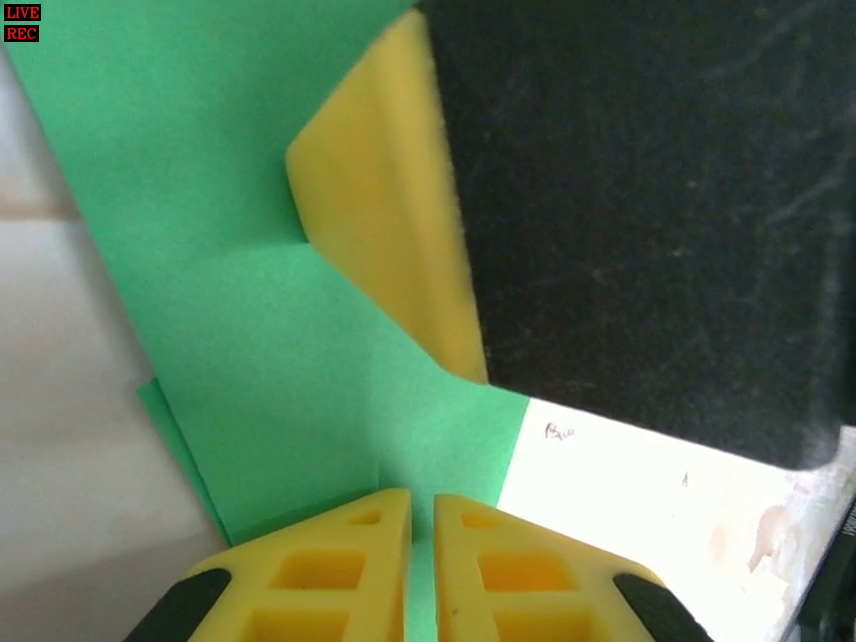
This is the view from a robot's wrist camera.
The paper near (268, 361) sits 40 mm from the gripper's fingertips.
